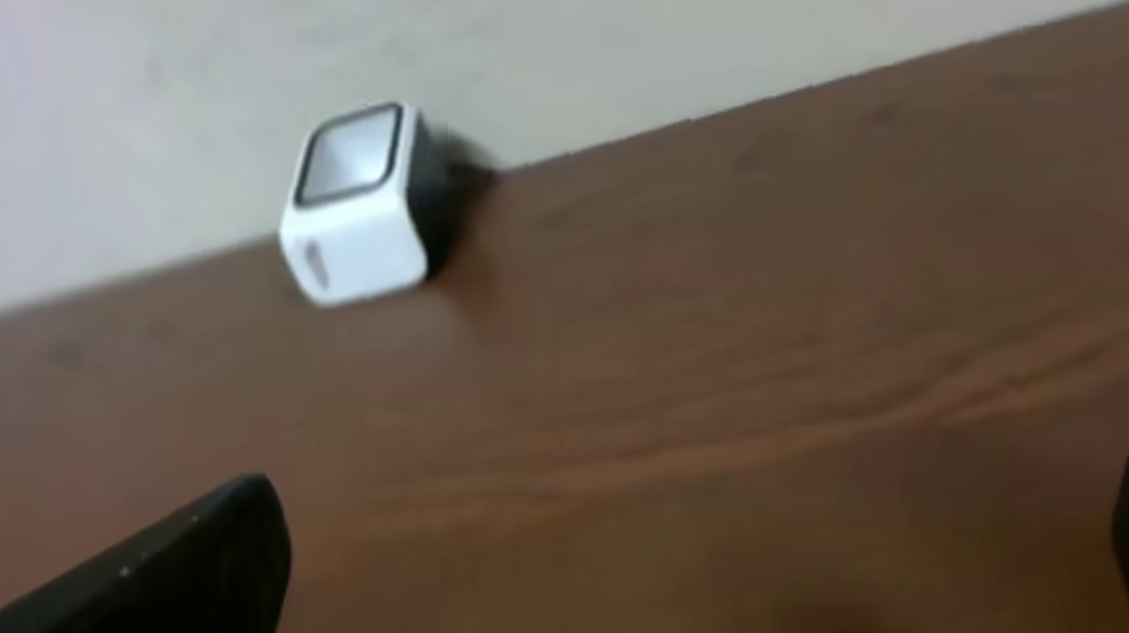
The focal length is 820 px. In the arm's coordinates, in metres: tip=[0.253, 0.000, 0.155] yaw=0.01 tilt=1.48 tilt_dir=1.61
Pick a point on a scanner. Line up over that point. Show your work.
Scanner: at (358, 203)
Where the gripper would land: below the image
Offset right in the image ≈ -0.235 m
Offset up in the image ≈ 0.373 m
Image right, in the arm's axes = (cos(yaw), sin(yaw)) = (cos(0.01), sin(0.01)) = (1.000, 0.010)
Image up, in the arm's axes = (-sin(yaw), cos(yaw)) = (-0.010, 1.000)
Move = offset right × image right + offset up × image up = -0.235 × (1.000, 0.010) + 0.373 × (-0.010, 1.000) = (-0.239, 0.371) m
New position = tip + move = (0.253, 0.000) + (-0.239, 0.371) = (0.014, 0.371) m
Length of the move = √((-0.239)² + 0.371²) = 0.441 m
Already lined up (within 0.02 m)? 0.441 ≥ 0.02, so no
